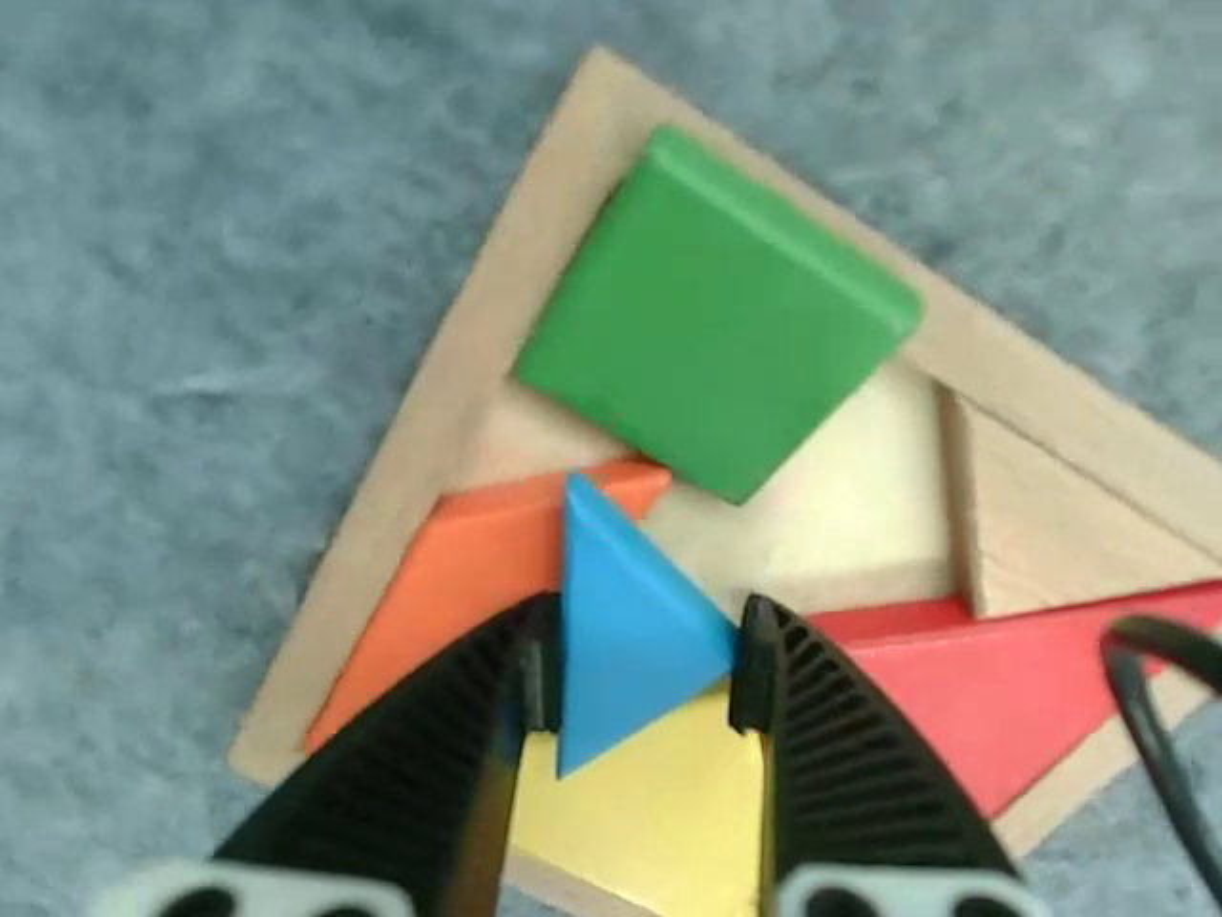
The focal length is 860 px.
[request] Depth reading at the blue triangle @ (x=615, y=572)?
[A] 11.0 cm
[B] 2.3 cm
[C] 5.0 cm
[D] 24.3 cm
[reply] A
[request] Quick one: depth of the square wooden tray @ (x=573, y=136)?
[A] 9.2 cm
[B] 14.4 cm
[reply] A
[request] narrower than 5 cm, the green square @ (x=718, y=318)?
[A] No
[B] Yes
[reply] B
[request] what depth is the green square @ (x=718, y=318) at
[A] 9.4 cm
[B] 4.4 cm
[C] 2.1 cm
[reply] A
